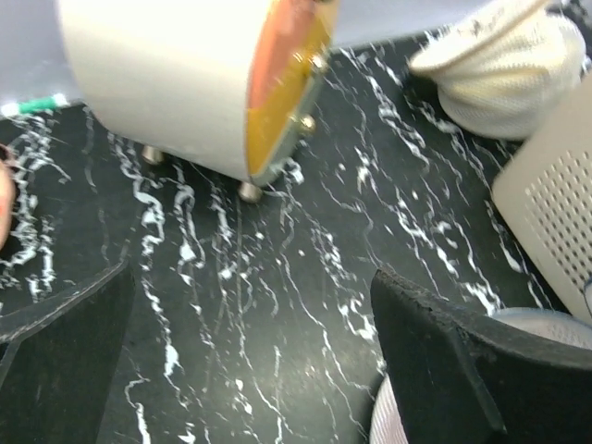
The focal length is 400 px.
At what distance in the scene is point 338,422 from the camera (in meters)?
0.355

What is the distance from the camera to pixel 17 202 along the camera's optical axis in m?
0.422

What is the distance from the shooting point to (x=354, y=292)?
41.4 centimetres

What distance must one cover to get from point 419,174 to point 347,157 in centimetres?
8.7

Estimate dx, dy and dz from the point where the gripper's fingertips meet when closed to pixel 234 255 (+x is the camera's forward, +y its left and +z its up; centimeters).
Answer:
(27.2, 4.8, -1.6)

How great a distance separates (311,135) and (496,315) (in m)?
0.284

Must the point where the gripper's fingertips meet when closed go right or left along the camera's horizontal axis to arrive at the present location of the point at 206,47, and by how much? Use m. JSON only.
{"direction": "left", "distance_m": 0.043}

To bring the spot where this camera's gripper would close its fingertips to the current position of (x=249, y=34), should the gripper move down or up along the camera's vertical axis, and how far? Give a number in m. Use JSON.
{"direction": "up", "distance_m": 0.141}

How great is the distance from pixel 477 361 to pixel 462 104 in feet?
1.595

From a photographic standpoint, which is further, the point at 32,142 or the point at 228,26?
the point at 32,142

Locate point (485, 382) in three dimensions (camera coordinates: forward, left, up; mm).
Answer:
(77, -35, -30)

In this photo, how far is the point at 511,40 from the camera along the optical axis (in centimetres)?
43.7

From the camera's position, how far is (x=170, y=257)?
16.16 inches

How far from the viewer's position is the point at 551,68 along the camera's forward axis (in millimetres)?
442

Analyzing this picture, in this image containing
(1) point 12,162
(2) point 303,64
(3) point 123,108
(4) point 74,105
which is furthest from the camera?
(4) point 74,105

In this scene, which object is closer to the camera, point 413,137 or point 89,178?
point 89,178

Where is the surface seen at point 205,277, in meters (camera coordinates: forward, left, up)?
(0.404, 0.093, -0.058)

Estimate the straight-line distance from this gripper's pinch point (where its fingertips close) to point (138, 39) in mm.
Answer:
223

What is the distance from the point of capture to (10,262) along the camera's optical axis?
0.388 meters

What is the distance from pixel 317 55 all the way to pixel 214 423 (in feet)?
1.126

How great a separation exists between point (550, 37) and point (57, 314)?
1.708 ft

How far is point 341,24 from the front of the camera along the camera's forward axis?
587 mm

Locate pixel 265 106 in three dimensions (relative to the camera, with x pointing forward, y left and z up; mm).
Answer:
(305, 23, 88)

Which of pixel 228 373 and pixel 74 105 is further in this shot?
pixel 74 105

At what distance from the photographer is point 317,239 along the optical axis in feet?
1.441

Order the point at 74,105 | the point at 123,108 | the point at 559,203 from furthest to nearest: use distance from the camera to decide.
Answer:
the point at 74,105 → the point at 559,203 → the point at 123,108

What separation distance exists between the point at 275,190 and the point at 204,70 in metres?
0.204
